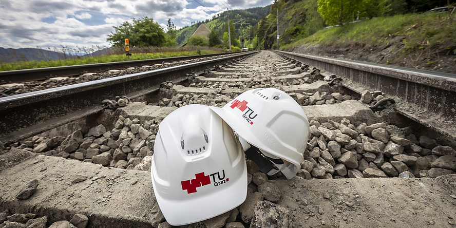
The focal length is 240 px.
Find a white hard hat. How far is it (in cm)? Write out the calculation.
Pixel: (197, 166)
Edges: (193, 104), (200, 220)
Apparent span = √((200 − 193)² + (220 − 104)²) = 116 px
Actual span ≈ 25.6 cm
Depth = focal length × actual span / apparent span = 240 × 25.6 / 116 = 53.0 cm
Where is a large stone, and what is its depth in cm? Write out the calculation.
Pixel: (249, 206)
Edges: (242, 220), (257, 191)
Apparent span = √((257 − 242)² + (220 − 191)²) = 33 px
Actual span ≈ 7.2 cm
Depth = focal length × actual span / apparent span = 240 × 7.2 / 33 = 52.4 cm
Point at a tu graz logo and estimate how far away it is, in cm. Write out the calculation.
Pixel: (203, 181)
Edges: (182, 186), (227, 177)
Apparent span = √((227 − 182)² + (186 − 177)²) = 46 px
Actual span ≈ 10.1 cm
Depth = focal length × actual span / apparent span = 240 × 10.1 / 46 = 52.7 cm
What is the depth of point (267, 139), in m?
0.549
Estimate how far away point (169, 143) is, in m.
0.534
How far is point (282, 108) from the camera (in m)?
0.557
